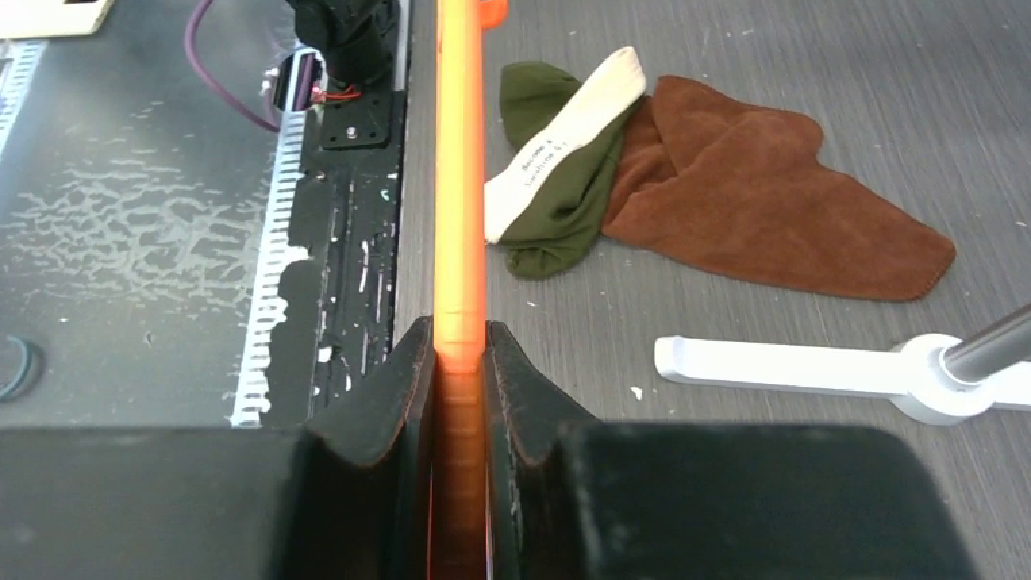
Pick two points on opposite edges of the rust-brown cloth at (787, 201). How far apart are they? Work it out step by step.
True size ≈ 13.7 cm
Endpoints: (762, 282), (813, 120)
Apparent size = sqrt((813 - 762)^2 + (282 - 120)^2) = 170 px
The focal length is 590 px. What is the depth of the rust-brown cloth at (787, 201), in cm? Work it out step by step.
Distance from the camera = focal length * true size / apparent size = 590 * 13.7 / 170 = 47.5 cm
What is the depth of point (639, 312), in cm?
46.0
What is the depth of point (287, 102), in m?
0.613
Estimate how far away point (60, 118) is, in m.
0.656
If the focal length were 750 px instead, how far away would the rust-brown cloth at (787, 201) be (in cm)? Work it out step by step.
Distance from the camera = focal length * true size / apparent size = 750 * 13.7 / 170 = 60.4 cm
